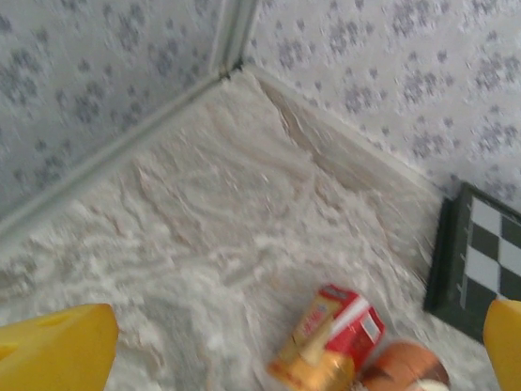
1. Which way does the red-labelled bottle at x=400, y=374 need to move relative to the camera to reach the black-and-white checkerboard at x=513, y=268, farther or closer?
farther
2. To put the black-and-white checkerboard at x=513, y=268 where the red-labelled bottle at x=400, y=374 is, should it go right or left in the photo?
left
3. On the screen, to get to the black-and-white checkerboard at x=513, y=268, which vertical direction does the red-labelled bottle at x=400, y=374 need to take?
up
